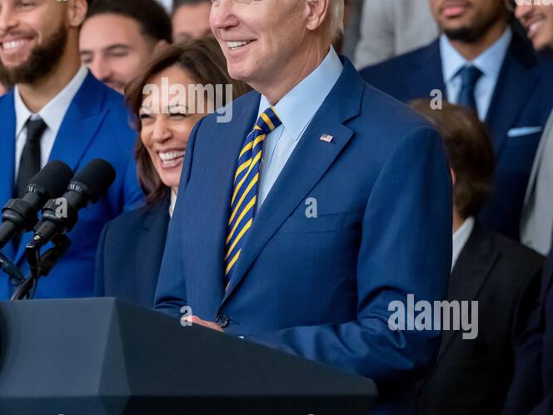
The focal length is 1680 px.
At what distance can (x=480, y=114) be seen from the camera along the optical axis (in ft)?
16.4

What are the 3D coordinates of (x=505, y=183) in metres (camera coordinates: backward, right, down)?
(-4.91, 0.66, -0.07)

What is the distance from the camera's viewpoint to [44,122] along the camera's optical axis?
405cm

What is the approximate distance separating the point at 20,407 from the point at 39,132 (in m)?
1.84

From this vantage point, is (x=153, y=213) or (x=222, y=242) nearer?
(x=222, y=242)

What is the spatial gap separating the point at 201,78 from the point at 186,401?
5.66 feet

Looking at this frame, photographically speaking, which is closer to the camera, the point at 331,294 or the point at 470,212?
the point at 331,294

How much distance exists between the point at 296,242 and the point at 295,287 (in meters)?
0.07

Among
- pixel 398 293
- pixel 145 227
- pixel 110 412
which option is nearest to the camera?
pixel 110 412

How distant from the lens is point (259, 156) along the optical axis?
290 centimetres

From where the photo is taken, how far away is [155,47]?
4.92 m

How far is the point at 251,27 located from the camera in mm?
2820

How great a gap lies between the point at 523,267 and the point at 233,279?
71.3 inches

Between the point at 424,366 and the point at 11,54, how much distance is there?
1.70 metres

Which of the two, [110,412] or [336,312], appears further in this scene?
[336,312]

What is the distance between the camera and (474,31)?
16.4 ft

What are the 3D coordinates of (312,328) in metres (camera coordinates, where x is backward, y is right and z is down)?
(-2.66, 0.06, 0.19)

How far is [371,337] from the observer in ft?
8.69

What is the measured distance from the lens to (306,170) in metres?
2.80

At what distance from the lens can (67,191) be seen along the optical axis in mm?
2766

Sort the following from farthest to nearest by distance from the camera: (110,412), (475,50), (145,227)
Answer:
1. (475,50)
2. (145,227)
3. (110,412)

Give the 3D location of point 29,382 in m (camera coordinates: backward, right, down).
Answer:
(-2.27, -0.33, 0.24)

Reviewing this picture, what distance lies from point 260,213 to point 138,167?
4.07 ft
